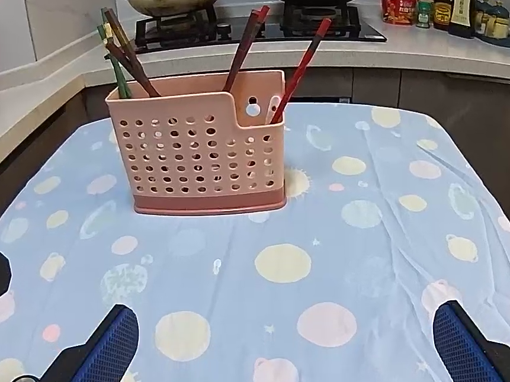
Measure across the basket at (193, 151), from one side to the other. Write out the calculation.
Real size ≈ 15.8 cm
Edge pixels: (194, 75), (201, 214)
Size in the image = √((201 - 194)² + (214 - 75)²) = 139 px
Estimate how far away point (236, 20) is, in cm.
114.0
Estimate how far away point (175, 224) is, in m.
0.403
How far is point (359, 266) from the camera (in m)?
0.347
